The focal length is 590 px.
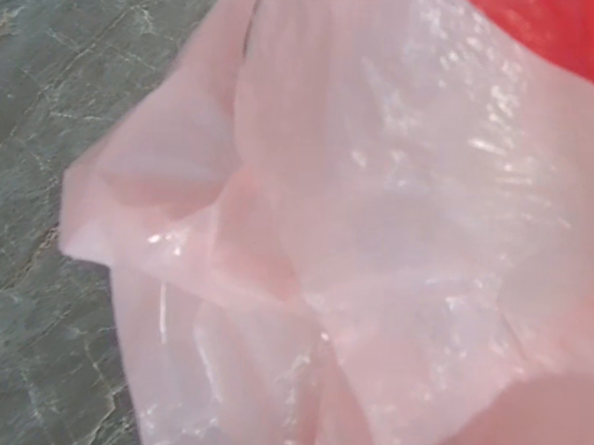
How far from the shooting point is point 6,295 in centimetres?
26.4

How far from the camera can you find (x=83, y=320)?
0.25m

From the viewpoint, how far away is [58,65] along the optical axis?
0.30m

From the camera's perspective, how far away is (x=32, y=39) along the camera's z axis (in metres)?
0.31

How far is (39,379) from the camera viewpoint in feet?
0.81

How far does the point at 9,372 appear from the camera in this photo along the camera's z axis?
0.25m

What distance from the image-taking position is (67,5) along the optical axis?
1.020ft
